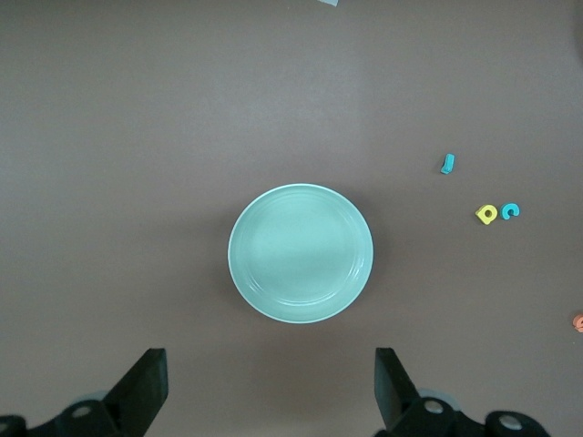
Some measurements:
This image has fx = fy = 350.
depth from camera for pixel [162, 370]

0.147 metres or so.

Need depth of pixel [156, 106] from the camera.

I'd estimate 0.459 metres.

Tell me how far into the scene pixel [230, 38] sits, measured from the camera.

Its depth is about 0.447 metres.

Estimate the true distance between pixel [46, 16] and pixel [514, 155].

About 0.635 metres.

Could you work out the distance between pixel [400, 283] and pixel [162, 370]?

Straight line: 0.427 metres.

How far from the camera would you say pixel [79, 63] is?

Pixel [79, 63] sits about 0.446 metres away.

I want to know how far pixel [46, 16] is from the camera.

Approximately 0.434 metres.

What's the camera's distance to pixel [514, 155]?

Estimated at 0.487 metres.

